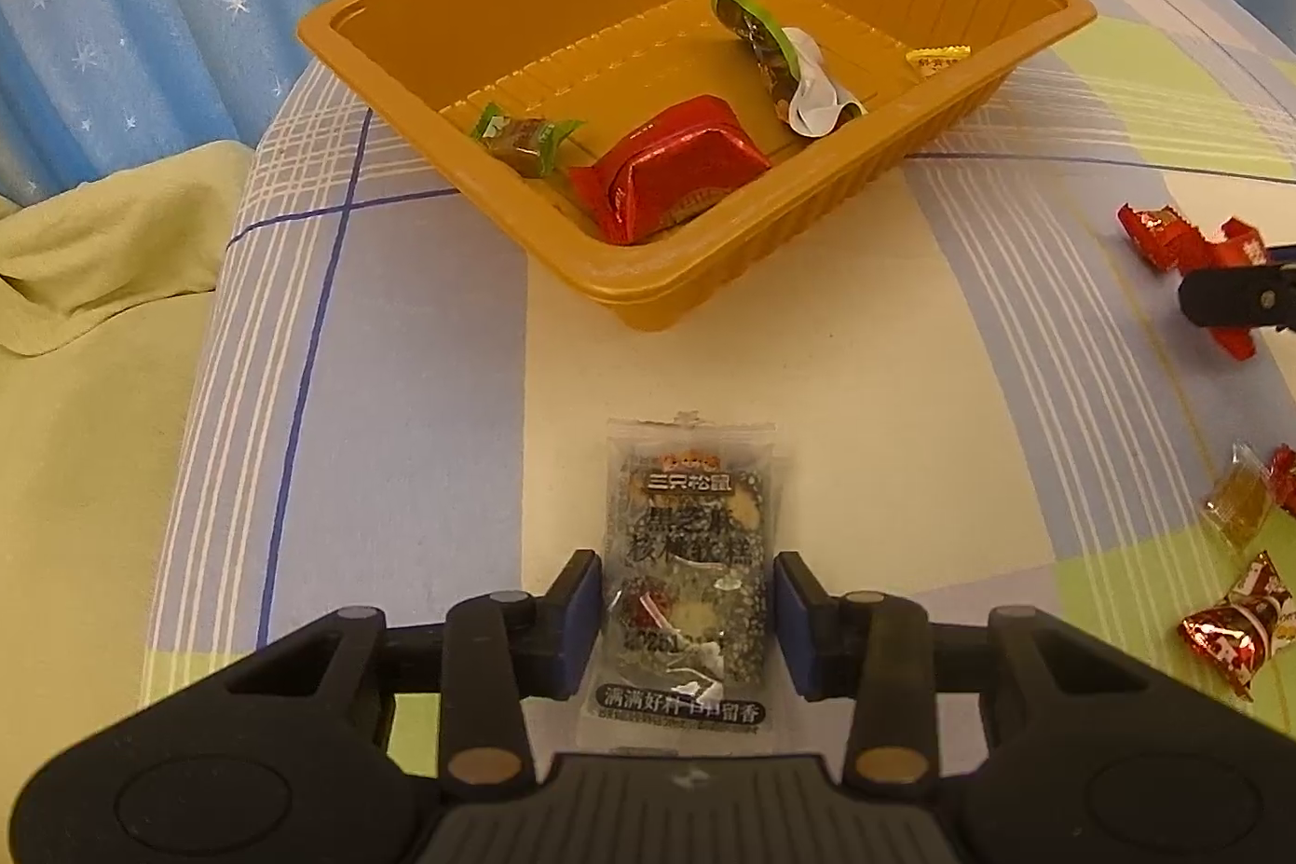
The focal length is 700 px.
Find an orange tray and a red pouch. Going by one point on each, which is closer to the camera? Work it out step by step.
Orange tray: at (579, 11), depth ~ 29.4 cm
Red pouch: at (678, 163), depth ~ 21.7 cm
Comparison: 21.7 < 29.4
Answer: red pouch
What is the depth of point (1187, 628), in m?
0.152
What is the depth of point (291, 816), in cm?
4.7
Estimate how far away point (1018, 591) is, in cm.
17.0
